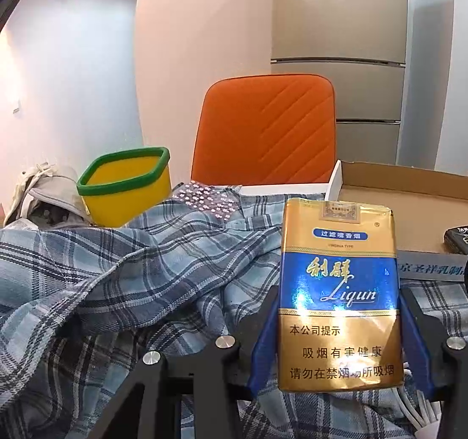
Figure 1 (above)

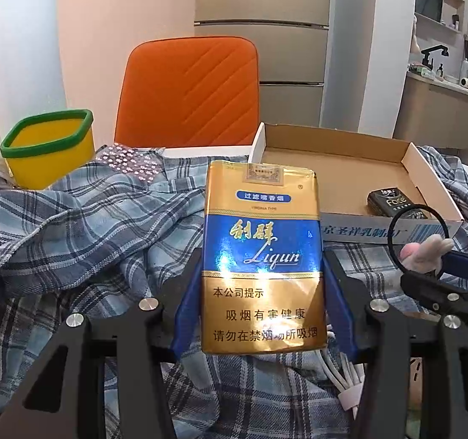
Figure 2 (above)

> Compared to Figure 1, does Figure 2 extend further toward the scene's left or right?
Right
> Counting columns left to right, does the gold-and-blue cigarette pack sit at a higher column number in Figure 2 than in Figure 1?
No
